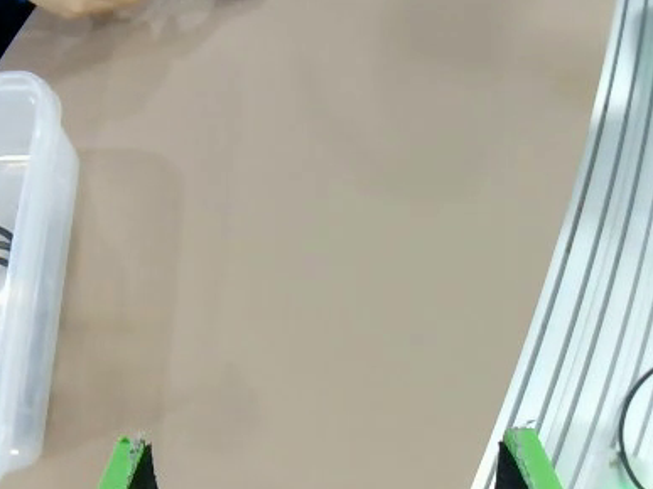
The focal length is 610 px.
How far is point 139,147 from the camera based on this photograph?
54.8cm

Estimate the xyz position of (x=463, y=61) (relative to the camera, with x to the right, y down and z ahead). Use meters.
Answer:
(0.131, -0.178, 0.563)

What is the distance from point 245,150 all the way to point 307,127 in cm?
6.0

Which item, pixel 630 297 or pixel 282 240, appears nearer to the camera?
pixel 282 240

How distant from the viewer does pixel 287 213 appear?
0.522m

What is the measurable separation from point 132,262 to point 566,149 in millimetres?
403

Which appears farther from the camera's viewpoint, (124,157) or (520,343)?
(124,157)

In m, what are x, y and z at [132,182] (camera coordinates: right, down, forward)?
(-0.176, -0.058, 0.537)

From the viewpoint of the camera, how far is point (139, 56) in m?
0.580

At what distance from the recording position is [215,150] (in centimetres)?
54.3

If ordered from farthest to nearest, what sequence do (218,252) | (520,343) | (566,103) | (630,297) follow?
(630,297) → (566,103) → (218,252) → (520,343)

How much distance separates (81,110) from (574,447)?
2.018ft

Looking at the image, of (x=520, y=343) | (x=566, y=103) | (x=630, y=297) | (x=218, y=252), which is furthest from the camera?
(x=630, y=297)

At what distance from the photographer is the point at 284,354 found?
485 millimetres

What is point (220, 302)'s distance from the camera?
1.641 feet

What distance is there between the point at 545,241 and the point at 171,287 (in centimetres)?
32.3

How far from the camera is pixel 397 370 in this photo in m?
0.478

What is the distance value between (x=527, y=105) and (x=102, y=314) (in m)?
0.430

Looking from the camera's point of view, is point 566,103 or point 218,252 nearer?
point 218,252

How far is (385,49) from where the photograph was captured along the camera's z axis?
570 millimetres

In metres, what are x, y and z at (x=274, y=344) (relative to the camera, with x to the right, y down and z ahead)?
(-0.042, 0.081, 0.488)

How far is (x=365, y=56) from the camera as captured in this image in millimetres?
568

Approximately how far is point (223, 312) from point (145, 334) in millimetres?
69
